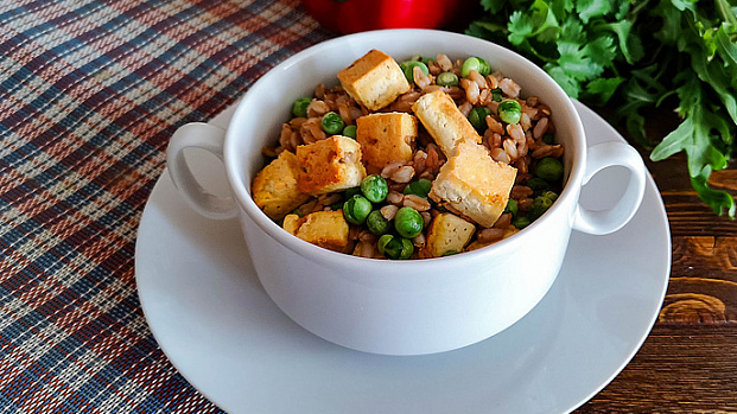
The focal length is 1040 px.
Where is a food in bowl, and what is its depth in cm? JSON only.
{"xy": [411, 159], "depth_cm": 35.3}
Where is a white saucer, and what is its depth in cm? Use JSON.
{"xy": [398, 389], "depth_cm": 34.1}
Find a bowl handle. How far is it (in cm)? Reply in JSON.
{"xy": [186, 176], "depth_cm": 37.0}
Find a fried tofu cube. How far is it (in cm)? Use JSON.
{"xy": [474, 184], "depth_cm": 32.5}
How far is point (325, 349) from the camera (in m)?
0.35
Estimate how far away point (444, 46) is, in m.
0.39
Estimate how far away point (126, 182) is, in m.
0.43
